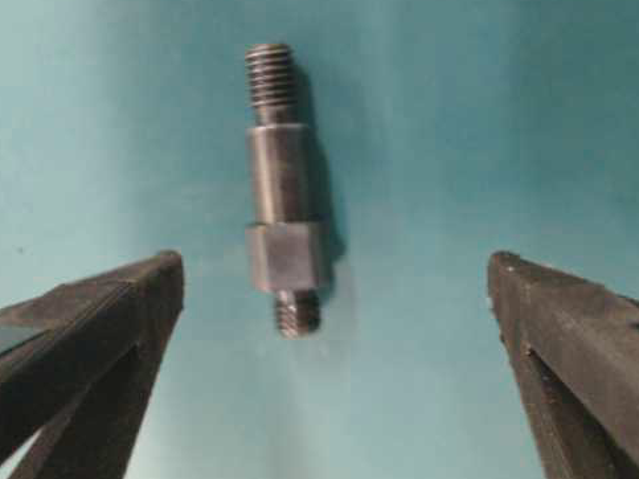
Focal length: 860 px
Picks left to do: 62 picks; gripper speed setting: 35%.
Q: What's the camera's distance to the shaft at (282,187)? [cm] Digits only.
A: 19.2
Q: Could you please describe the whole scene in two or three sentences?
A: A dark metal part with threads at both ends and a wider, flat-sided section lies on a plain blue-green surface. Two dark gripper fingers reach in from the lower left and lower right, one on each side of the part. Nothing else distinct is in view.
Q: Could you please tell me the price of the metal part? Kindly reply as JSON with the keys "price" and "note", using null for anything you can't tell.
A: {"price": null, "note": "Sorry, the price can't be told from the photo."}
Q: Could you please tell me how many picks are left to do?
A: There are 62 picks left to do.
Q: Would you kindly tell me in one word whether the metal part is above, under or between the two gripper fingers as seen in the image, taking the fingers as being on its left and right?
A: Between
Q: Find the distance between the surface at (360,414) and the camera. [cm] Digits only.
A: 21.1
